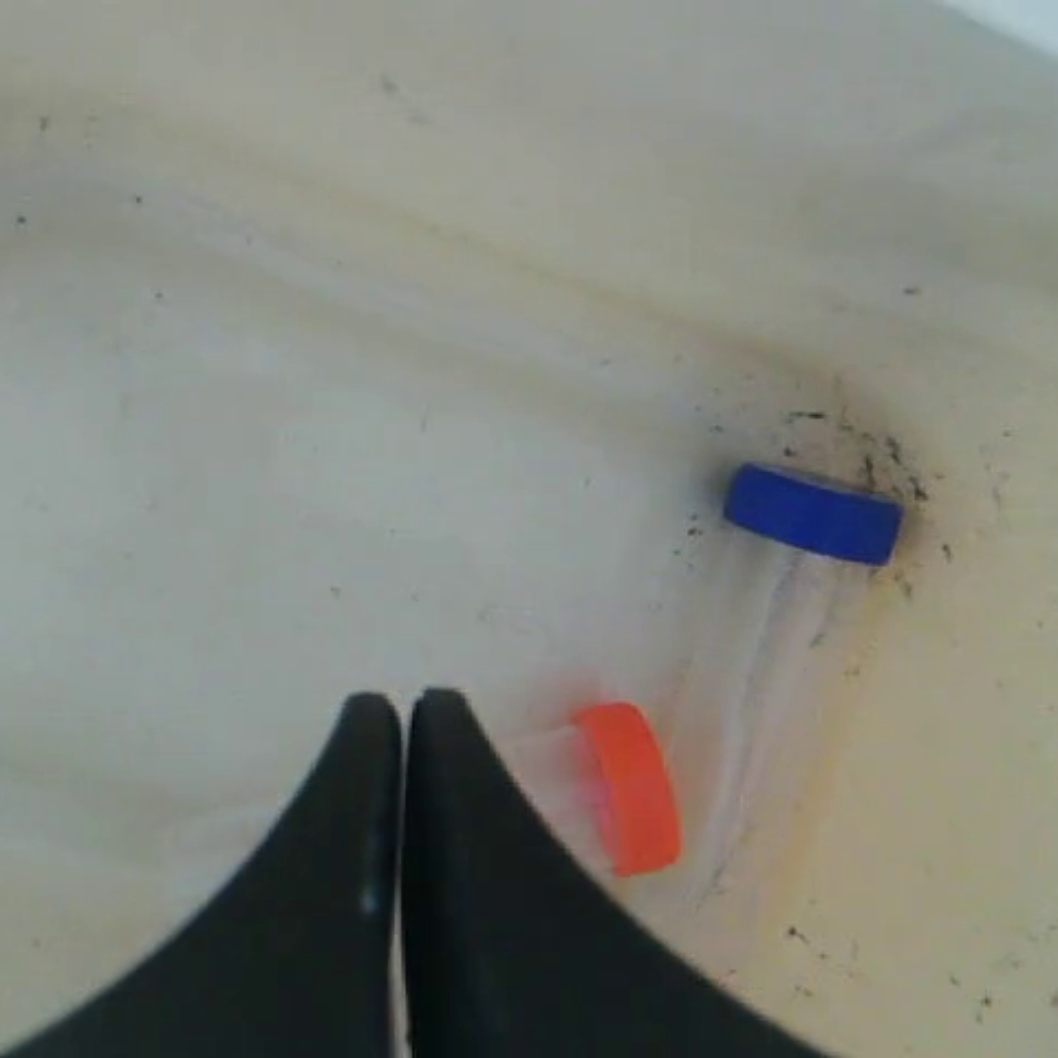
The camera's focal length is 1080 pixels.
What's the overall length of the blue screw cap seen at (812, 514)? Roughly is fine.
I'd guess 37 millimeters.
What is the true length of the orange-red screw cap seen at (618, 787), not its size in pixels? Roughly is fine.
39 millimeters or so.
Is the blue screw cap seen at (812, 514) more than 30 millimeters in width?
no
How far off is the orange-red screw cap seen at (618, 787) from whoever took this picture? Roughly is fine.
It's about 243 millimeters away.
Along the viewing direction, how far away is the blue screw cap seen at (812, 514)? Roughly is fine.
237 millimeters from the camera.
